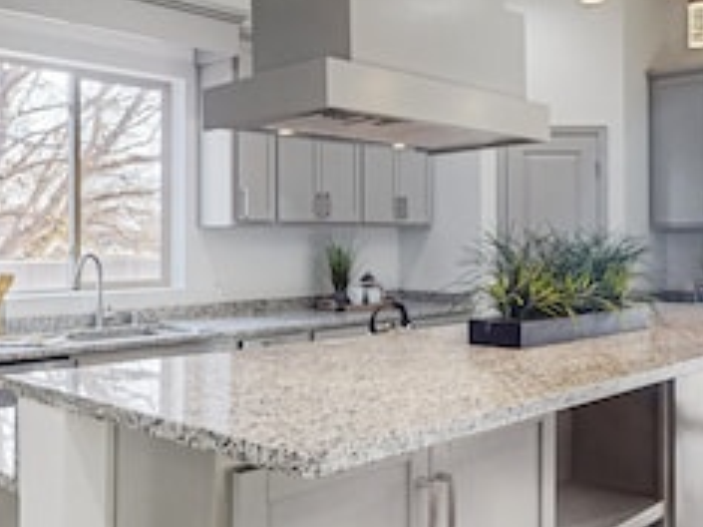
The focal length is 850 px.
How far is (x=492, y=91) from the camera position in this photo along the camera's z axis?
2.66 metres

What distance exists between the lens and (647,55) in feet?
20.4

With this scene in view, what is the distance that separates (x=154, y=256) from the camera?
15.8 ft

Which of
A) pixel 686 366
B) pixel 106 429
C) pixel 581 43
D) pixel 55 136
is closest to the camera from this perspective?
pixel 106 429

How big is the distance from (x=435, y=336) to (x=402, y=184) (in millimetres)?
3367

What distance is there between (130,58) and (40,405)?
3.45 m

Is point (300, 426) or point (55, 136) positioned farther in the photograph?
point (55, 136)

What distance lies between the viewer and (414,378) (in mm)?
1718

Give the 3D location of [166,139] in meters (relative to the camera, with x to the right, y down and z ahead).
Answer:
(-1.11, -0.73, 4.86)

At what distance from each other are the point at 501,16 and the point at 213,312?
2.78 m

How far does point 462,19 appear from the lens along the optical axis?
2.55m

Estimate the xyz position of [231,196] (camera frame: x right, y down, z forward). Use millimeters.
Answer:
(-707, -388, 4777)

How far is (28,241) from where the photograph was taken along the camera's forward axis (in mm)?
4217

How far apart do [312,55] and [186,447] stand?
1273 millimetres

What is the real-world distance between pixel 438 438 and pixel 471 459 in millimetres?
553

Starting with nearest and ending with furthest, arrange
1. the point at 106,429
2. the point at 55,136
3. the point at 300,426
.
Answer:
the point at 300,426 → the point at 106,429 → the point at 55,136

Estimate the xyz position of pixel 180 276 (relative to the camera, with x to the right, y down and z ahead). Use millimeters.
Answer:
(-1015, 73, 4853)

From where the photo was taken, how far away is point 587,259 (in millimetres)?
2642

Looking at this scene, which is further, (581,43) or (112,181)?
(581,43)

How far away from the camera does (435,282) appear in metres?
6.12

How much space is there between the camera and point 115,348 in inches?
146

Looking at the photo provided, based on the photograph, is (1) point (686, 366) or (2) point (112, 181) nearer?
(1) point (686, 366)

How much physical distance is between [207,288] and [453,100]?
2859mm
